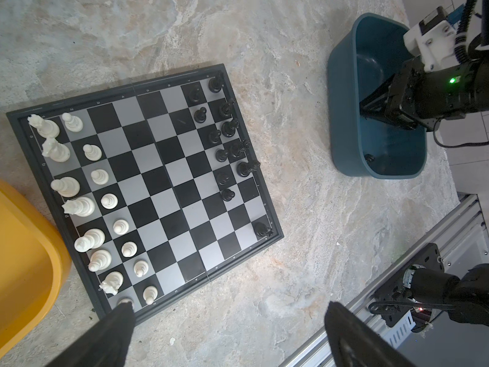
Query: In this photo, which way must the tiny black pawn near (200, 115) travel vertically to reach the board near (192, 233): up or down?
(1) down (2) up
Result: 1
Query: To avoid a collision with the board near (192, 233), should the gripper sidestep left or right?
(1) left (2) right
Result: 2
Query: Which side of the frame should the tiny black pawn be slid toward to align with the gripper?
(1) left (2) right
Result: 2
